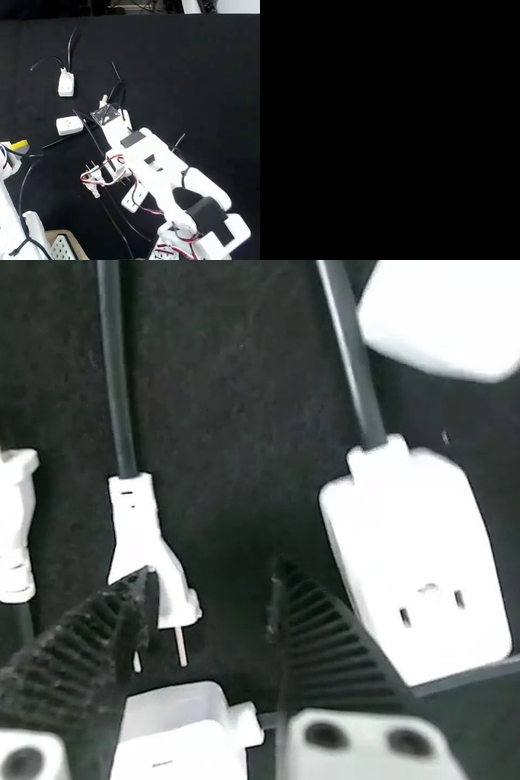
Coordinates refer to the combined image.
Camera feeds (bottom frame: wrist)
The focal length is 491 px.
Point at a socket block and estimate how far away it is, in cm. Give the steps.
Location: (420, 564)
Endpoints: (378, 447), (454, 674)
Apparent size = √((454 - 378)² + (674 - 447)²) = 239 px
Physical size ≈ 5.3 cm
Distance = focal length × physical size / apparent size = 491 × 5.3 / 239 = 10.9 cm
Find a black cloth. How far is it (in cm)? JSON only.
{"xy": [220, 422], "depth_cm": 10.9}
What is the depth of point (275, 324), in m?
0.10
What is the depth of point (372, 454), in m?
0.10
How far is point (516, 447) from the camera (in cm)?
10.8
